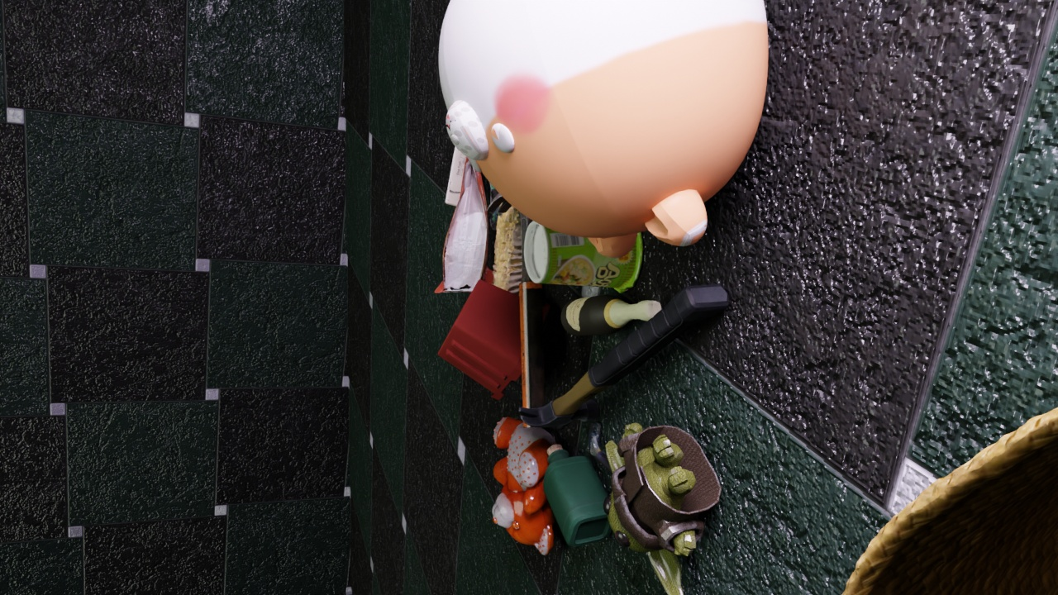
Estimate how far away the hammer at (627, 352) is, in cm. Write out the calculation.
Edge pixels: (528, 424), (722, 287)
Actual size parallel to the image plane ≈ 25.0 cm
Size in the image = sqrt((722 - 528)^2 + (424 - 287)^2) = 237 px
Focal length ≈ 760 px
Depth = focal length * actual size / size in the image = 760 * 25.0 / 237 = 80.2 cm
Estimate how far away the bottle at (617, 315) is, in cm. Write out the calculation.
Edge pixels: (561, 317), (659, 311)
Actual size parallel to the image plane ≈ 11.0 cm
Size in the image = sqrt((659 - 561)^2 + (317 - 311)^2) = 98 px
Depth = focal length * actual size / size in the image = 760 * 11.0 / 98 = 85.3 cm
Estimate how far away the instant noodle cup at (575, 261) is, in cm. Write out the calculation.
Edge pixels: (523, 249), (641, 264)
Actual size parallel to the image plane ≈ 13.2 cm
Size in the image = sqrt((641 - 523)^2 + (264 - 249)^2) = 119 px
Depth = focal length * actual size / size in the image = 760 * 13.2 / 119 = 84.3 cm
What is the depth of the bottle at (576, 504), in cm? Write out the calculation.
Edge pixels: (555, 450), (595, 541)
Actual size parallel to the image plane ≈ 12.5 cm
Size in the image = sqrt((595 - 555)^2 + (541 - 450)^2) = 99 px
Depth = focal length * actual size / size in the image = 760 * 12.5 / 99 = 96.0 cm
